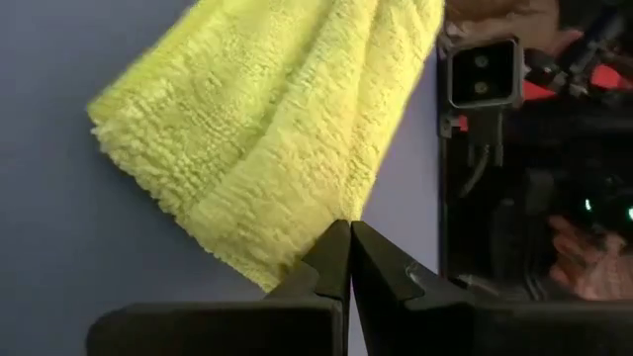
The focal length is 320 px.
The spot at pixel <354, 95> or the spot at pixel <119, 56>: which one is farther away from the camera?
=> the spot at pixel <354, 95>
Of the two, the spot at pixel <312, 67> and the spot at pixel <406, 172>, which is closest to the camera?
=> the spot at pixel <312, 67>
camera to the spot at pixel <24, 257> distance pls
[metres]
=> about 0.077 m
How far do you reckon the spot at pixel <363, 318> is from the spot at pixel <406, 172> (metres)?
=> about 0.141 m
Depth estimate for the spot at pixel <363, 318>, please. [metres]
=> about 0.087 m
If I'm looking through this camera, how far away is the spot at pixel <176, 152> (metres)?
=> about 0.089 m
